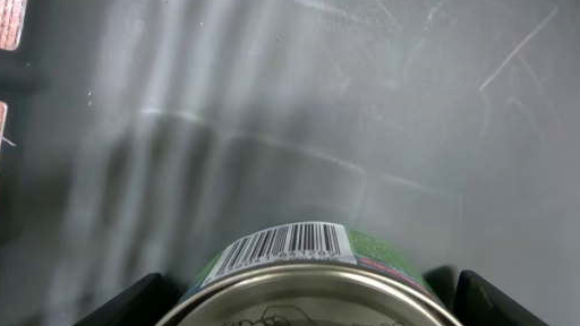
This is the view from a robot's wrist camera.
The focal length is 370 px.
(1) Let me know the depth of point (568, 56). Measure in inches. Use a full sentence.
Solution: Point (568, 56) appears at a camera distance of 3.6 inches.
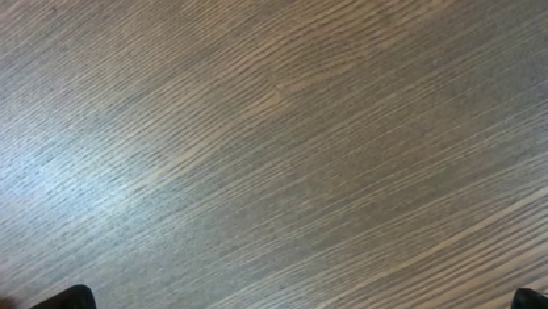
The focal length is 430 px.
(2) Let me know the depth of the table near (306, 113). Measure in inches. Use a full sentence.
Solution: The table near (306, 113) appears at a camera distance of 9.9 inches.
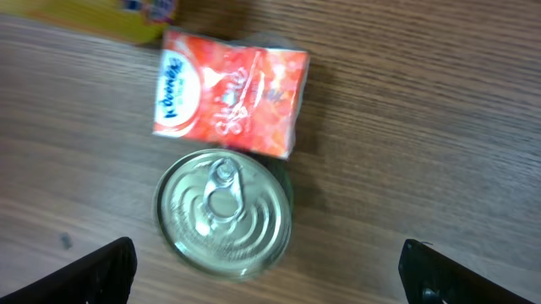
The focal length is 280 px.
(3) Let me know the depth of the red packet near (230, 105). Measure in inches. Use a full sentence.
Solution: The red packet near (230, 105) appears at a camera distance of 5.2 inches.
